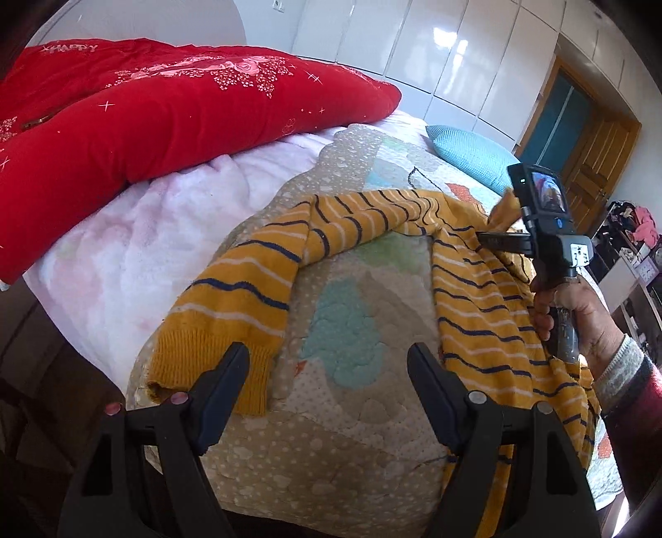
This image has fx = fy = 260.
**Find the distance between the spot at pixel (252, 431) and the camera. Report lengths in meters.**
0.127

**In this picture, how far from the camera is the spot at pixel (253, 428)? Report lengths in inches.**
5.0

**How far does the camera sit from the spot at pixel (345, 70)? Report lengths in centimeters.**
55.6

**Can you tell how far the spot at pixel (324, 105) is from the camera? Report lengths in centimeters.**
44.0

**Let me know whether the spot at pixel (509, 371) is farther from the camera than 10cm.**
Yes.

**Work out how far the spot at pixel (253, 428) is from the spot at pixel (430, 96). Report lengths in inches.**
93.6

